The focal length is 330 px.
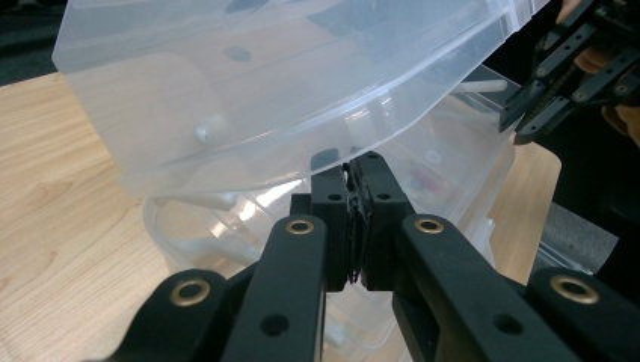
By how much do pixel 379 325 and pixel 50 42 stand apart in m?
1.917

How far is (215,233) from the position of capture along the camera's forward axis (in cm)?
31.2

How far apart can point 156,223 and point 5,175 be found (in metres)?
0.154

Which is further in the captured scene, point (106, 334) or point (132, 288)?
point (132, 288)

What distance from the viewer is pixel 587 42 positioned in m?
0.241

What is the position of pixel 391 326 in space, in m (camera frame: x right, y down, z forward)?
(0.064, 0.129, 0.291)

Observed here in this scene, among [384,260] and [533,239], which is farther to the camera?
[533,239]

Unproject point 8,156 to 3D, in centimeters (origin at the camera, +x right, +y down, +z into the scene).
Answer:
(-31.1, -2.5, 32.5)

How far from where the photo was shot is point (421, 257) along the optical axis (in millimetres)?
65

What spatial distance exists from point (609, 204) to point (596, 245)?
1.183 metres

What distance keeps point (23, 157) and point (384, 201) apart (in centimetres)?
40.0

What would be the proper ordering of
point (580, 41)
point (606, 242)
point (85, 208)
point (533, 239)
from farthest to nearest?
point (606, 242)
point (533, 239)
point (85, 208)
point (580, 41)

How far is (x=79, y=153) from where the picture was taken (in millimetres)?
344

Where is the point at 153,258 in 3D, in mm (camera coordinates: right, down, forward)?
(-147, 68, 287)

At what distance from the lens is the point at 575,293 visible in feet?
0.193

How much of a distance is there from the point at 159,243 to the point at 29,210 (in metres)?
0.123

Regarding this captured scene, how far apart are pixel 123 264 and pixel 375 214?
27.6 centimetres

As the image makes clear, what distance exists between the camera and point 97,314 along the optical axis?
0.821 feet

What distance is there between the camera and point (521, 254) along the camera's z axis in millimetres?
381

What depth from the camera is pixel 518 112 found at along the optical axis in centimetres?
24.7

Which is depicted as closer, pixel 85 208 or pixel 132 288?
pixel 132 288

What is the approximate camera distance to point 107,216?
0.305 metres

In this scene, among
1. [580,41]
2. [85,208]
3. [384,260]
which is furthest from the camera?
[85,208]
